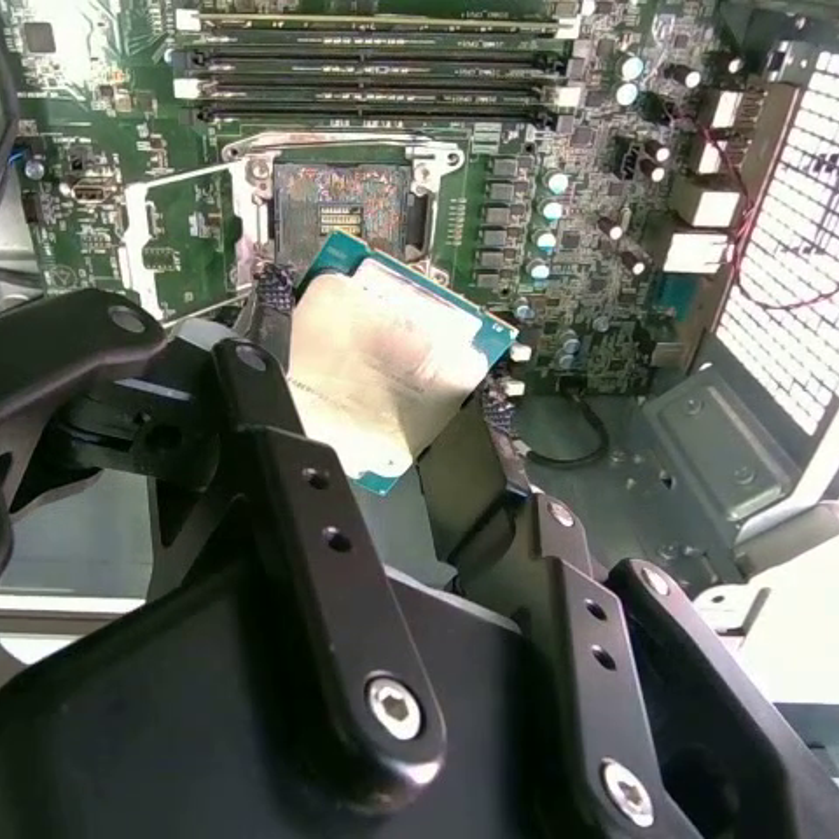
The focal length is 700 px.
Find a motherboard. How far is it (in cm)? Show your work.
Position in the image: (499, 144)
Edge pixels: (23, 196), (719, 196)
Size in the image = 719 - 23 = 696 px
Physical size ~ 29.3 cm
Distance from the camera = focal length * physical size / size in the image = 700 * 29.3 / 696 = 29.5 cm
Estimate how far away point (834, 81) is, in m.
0.230
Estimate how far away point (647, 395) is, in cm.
35.6
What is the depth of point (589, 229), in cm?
31.1
